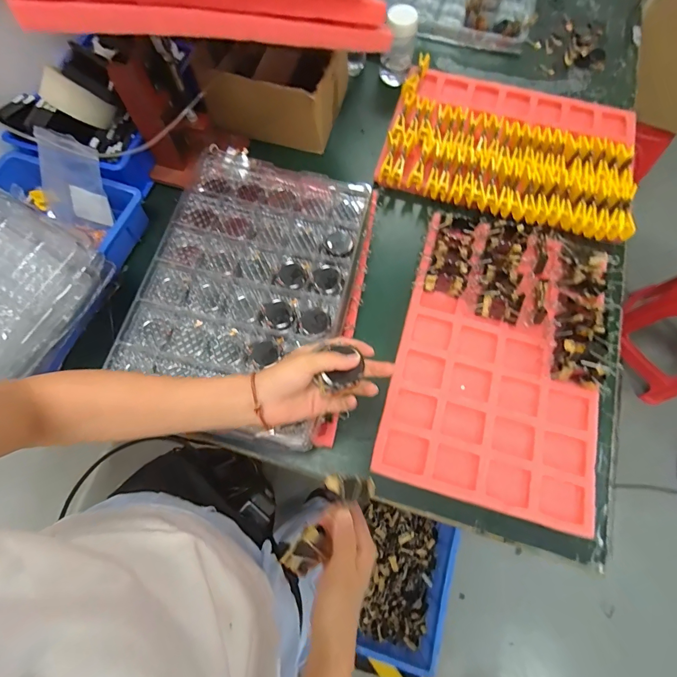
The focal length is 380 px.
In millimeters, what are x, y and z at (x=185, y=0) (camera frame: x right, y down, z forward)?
(-196, -435, 487)

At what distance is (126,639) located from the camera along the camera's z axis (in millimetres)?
216

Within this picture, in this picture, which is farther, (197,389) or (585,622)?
(585,622)

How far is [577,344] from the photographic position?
2.020 feet

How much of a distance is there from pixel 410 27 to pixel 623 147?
496mm

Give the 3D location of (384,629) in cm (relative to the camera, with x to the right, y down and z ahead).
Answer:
(13.2, 84.4, 109.9)

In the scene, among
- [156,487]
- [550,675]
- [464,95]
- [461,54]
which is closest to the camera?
[156,487]

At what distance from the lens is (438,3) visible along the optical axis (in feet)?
3.365

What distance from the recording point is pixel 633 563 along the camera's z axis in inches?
50.82

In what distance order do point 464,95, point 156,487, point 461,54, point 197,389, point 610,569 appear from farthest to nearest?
point 610,569, point 461,54, point 464,95, point 156,487, point 197,389

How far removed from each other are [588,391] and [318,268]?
0.479 m

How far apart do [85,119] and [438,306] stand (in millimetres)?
725

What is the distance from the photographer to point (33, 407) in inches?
12.50

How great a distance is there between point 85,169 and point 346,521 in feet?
2.312

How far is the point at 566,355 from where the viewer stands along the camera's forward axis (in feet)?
2.039

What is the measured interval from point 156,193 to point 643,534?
1.833m

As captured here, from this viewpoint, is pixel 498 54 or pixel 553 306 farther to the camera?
pixel 498 54

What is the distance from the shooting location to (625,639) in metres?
1.187

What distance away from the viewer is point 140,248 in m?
0.730

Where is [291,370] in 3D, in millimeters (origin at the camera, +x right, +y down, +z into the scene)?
(-45, 31, 363)

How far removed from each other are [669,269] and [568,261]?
1.151 meters

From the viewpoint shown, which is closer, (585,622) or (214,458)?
(214,458)

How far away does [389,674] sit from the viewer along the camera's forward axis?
115.4 centimetres
